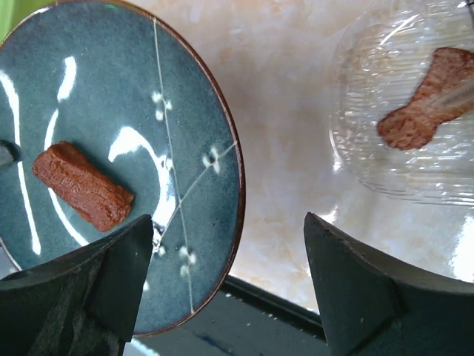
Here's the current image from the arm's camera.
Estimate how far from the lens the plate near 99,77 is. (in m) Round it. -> 0.18 metres
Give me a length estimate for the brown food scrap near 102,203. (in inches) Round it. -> 3 inches
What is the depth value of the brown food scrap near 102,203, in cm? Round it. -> 19 centimetres
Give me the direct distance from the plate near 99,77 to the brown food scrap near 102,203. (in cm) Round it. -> 8 centimetres
